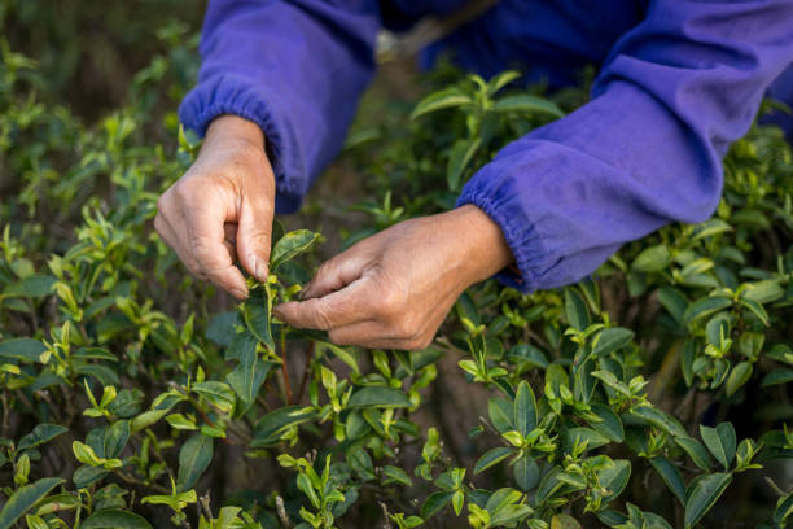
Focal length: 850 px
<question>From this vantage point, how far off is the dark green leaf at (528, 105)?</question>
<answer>roughly 67.2 centimeters</answer>
